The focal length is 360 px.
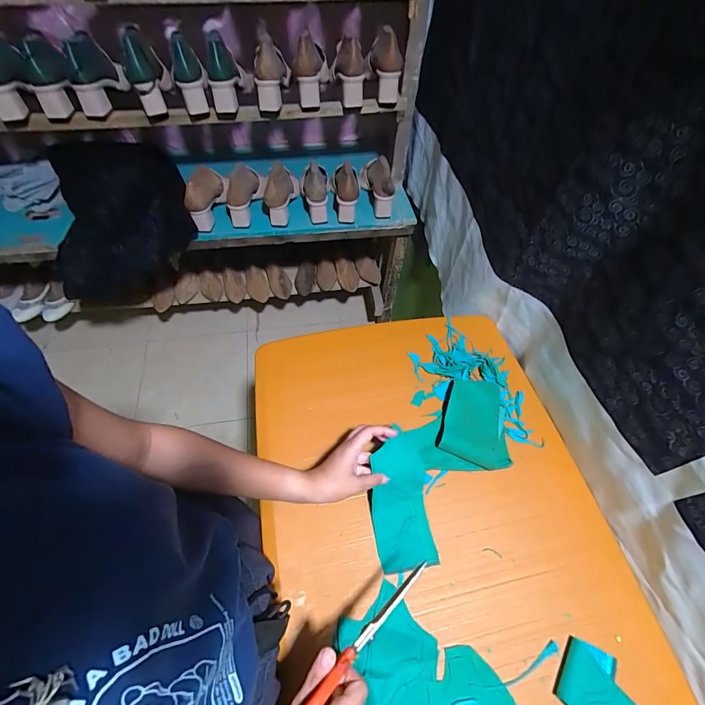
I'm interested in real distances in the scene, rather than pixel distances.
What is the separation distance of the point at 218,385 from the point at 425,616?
43.63 inches

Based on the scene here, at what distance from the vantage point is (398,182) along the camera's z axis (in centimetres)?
114.8

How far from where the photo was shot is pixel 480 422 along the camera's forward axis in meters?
0.579

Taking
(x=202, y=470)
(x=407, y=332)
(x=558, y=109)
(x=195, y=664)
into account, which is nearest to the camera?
(x=195, y=664)

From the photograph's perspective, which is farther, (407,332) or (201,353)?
(201,353)

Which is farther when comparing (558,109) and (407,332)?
(407,332)

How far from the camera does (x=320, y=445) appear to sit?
0.567 metres

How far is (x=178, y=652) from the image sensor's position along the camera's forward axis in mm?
219

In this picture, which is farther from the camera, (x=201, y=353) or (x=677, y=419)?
(x=201, y=353)

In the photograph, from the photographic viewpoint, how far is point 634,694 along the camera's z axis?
0.426m

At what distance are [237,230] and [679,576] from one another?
1017mm

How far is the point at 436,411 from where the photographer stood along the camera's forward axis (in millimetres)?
611

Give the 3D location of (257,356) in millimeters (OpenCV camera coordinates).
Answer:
(-164, 7, 629)

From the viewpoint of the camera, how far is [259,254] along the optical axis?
1.413 metres

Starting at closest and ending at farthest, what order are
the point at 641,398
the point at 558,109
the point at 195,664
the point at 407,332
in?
1. the point at 195,664
2. the point at 641,398
3. the point at 558,109
4. the point at 407,332

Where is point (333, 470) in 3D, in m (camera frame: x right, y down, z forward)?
(-0.024, 0.147, 0.454)

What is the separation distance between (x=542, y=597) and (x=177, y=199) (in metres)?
1.025

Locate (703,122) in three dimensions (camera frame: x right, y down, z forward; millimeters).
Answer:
(302, -197, 313)

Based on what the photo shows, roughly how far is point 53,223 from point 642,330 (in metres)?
1.202

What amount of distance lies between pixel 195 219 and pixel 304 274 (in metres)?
0.516

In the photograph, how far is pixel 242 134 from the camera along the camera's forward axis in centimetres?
104.1

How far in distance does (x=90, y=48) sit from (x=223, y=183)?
0.323 metres

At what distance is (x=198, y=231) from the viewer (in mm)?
887
